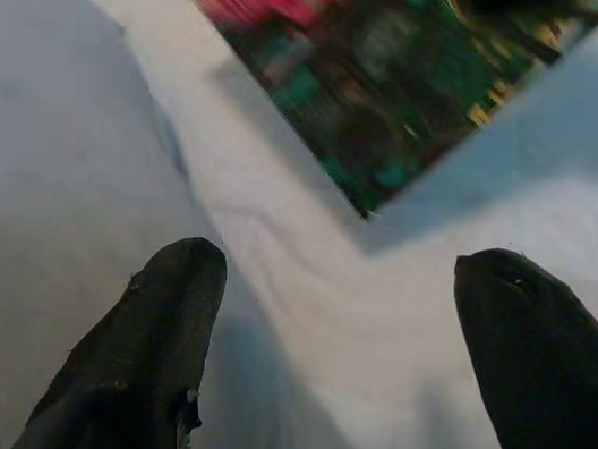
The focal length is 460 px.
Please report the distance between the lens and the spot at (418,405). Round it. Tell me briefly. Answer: The spot at (418,405) sits about 22cm away.
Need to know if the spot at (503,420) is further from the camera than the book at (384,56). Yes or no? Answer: no
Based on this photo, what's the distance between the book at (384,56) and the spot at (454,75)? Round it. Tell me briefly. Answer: My estimate is 3cm.
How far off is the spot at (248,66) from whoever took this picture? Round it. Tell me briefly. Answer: About 23cm.
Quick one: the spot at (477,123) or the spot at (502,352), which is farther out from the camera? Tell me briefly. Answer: The spot at (477,123), by depth.
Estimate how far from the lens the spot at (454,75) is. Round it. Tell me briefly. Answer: Around 18cm.
